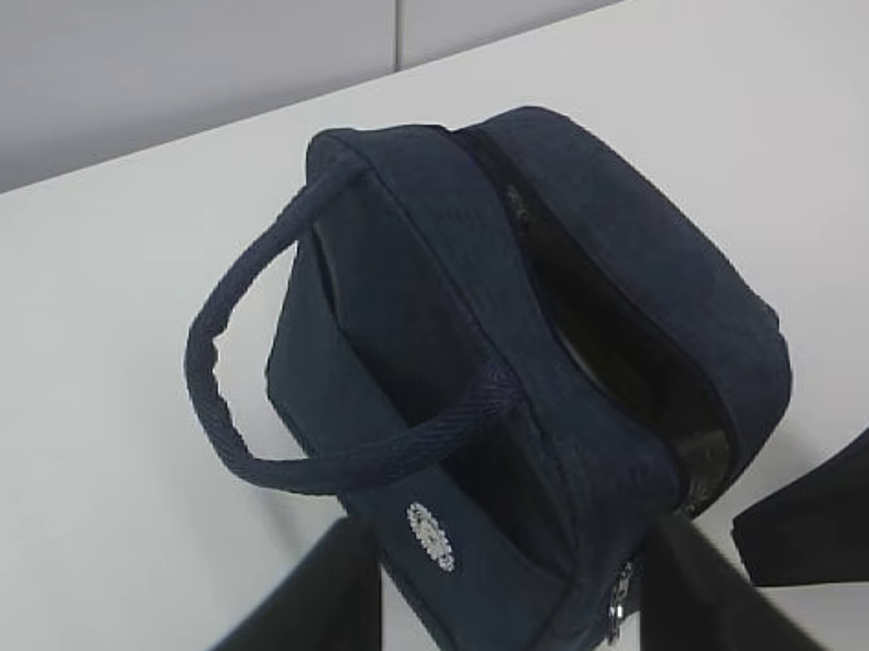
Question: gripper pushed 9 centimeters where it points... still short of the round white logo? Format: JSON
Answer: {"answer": true}

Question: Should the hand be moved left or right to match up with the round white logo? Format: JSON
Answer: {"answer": "left"}

